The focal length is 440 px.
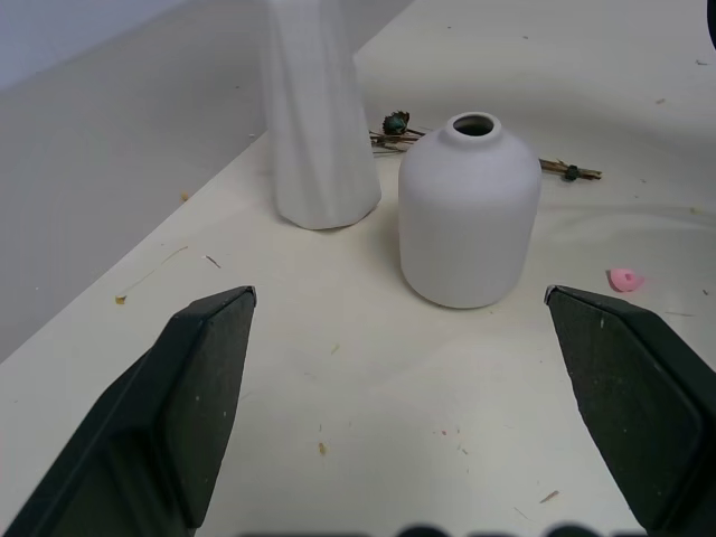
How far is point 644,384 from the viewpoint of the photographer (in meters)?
0.07

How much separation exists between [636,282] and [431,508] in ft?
0.55

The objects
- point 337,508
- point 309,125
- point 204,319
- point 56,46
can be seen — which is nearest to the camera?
point 204,319

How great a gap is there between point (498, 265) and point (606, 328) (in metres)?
0.14

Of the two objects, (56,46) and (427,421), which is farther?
(56,46)

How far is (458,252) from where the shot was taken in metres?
0.21

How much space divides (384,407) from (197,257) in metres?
0.16

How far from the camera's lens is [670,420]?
0.209 feet

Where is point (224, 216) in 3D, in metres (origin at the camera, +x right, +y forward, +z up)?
(-0.095, 0.314, 0.039)

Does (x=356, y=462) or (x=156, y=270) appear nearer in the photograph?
(x=356, y=462)

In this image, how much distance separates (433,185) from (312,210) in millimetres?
100

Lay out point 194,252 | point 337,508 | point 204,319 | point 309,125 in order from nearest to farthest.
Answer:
1. point 204,319
2. point 337,508
3. point 309,125
4. point 194,252

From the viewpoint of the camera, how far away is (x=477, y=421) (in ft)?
0.66

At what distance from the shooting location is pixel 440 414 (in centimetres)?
20.4

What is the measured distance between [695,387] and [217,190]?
1.057 ft

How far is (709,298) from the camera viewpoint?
234 millimetres

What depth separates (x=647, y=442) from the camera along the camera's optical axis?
69mm

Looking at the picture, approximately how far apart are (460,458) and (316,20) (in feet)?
0.69

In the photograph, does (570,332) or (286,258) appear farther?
(286,258)

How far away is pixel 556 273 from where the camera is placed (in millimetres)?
254

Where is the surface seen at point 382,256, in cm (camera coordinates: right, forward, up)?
(1.5, 27.3, 0.9)

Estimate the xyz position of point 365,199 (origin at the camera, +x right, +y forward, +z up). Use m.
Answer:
(0.005, 0.279, 0.045)

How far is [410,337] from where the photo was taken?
234 mm
